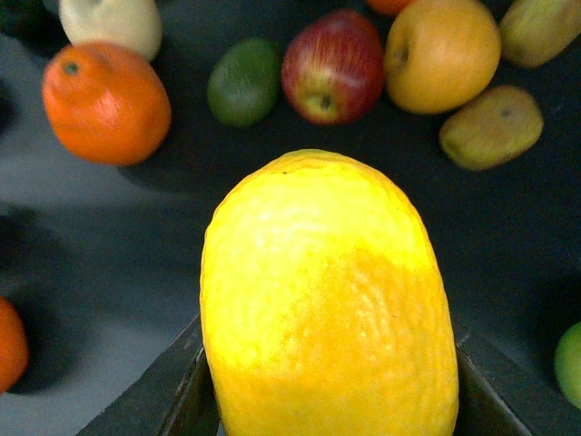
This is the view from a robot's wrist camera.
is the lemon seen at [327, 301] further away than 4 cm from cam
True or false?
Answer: True.
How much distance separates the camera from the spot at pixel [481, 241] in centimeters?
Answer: Around 27.8 cm.
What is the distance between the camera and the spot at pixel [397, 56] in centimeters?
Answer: Around 27.0 cm.
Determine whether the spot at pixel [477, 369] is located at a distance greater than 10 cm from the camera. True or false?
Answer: False.
